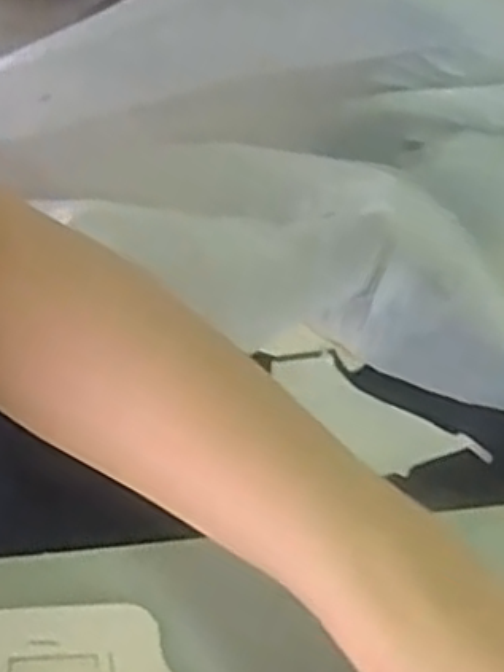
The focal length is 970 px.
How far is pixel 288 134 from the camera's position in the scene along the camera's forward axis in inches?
19.05

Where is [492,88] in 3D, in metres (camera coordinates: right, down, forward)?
(0.123, -0.126, 0.488)

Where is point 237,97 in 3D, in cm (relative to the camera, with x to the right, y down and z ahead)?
(-0.7, -11.9, 47.8)

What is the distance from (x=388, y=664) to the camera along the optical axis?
26.4 cm

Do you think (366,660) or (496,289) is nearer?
(366,660)

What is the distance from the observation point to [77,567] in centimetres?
39.6

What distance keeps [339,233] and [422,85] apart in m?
0.111

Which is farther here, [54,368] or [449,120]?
[449,120]

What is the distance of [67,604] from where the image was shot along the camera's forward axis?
385 mm

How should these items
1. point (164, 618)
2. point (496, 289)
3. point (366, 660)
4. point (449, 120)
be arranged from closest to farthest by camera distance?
point (366, 660) < point (164, 618) < point (496, 289) < point (449, 120)

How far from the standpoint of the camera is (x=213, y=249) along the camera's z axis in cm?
43.8

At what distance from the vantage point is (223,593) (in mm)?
383

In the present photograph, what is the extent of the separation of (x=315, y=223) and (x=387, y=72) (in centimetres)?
10.9

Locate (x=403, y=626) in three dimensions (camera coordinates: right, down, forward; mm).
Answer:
(39, 74, 261)

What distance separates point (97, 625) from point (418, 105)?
11.35 inches

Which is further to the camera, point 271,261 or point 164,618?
point 271,261

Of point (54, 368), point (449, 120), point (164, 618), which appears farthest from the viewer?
point (449, 120)

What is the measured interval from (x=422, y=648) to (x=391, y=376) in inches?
8.61

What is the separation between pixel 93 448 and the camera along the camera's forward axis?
331mm

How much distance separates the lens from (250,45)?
0.475 m

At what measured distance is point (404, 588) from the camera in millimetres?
265

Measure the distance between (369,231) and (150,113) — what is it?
5.21 inches

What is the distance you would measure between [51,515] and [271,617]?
0.361 ft
